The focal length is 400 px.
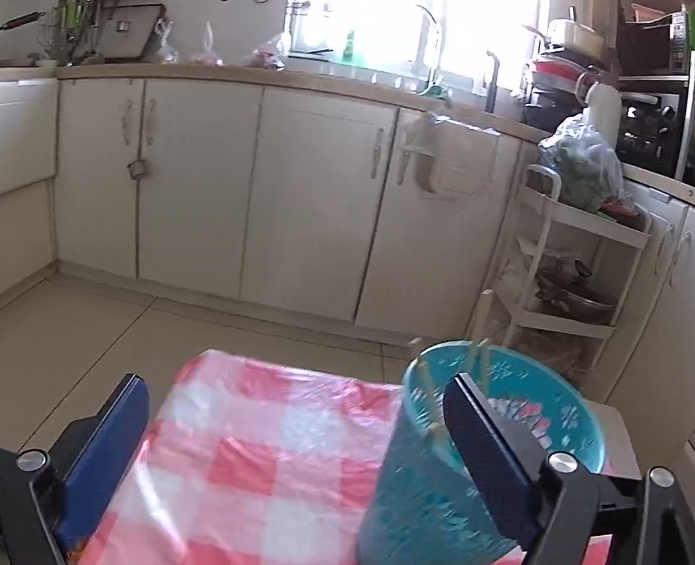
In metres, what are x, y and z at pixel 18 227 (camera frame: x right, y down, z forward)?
(-1.050, -0.172, 0.958)

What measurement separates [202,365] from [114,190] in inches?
38.59

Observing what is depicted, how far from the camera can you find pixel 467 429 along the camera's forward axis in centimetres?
10.3

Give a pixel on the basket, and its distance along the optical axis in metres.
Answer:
[460,497], 0.165 metres

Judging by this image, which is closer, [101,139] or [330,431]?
[330,431]

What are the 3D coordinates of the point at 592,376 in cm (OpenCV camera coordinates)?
(75.7, 28.6, 103.3)

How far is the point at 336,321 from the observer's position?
128.2 centimetres

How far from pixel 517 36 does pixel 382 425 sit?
1.730 metres

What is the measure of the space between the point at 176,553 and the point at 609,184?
1.051 metres

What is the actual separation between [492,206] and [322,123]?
0.534m

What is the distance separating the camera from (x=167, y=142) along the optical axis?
3.415 feet

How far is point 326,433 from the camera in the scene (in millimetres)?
370

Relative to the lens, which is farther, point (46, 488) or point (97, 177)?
point (97, 177)

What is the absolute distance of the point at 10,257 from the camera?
3.104 ft

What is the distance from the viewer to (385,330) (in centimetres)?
128.9

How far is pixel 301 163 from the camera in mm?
1070

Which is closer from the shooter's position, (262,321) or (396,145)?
(396,145)

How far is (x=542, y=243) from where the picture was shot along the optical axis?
0.889m
